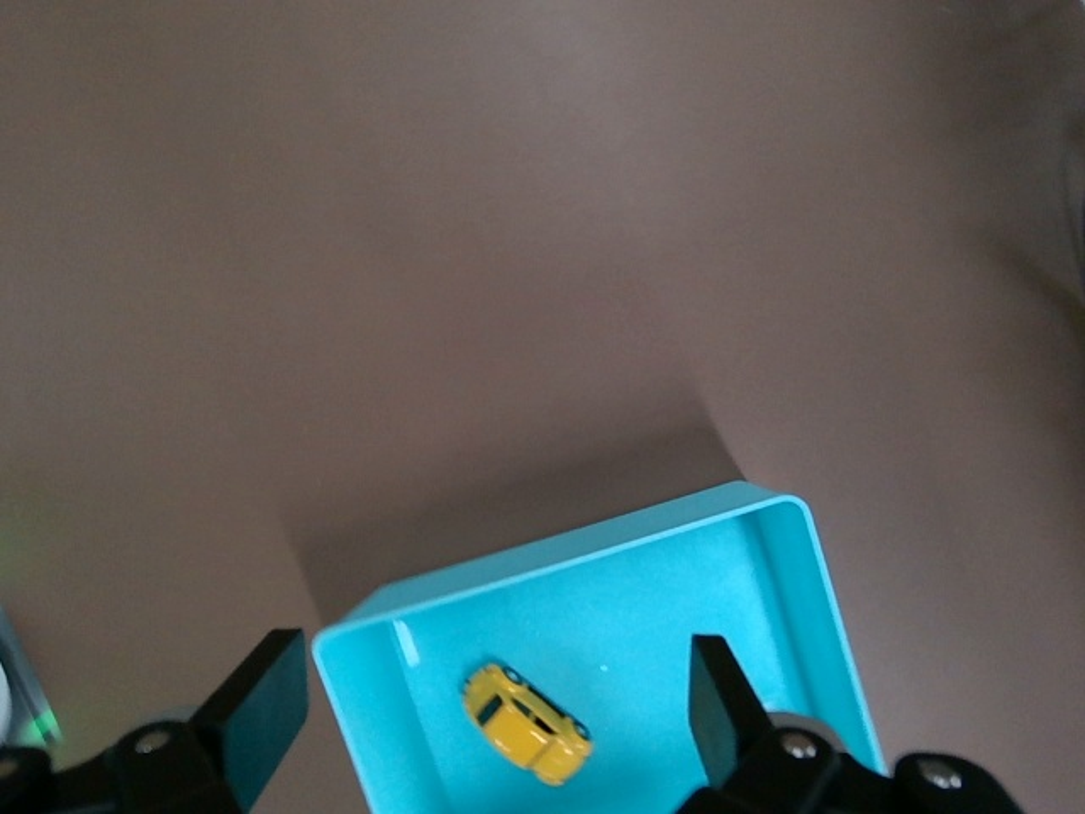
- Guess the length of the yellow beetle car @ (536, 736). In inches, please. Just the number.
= 4.1
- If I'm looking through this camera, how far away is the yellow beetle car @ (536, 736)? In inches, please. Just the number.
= 18.8
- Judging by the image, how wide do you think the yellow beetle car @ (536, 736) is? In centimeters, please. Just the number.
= 5.0
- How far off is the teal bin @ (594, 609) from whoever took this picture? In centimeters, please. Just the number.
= 50.3
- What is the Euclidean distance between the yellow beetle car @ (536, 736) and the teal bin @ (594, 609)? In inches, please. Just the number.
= 3.9
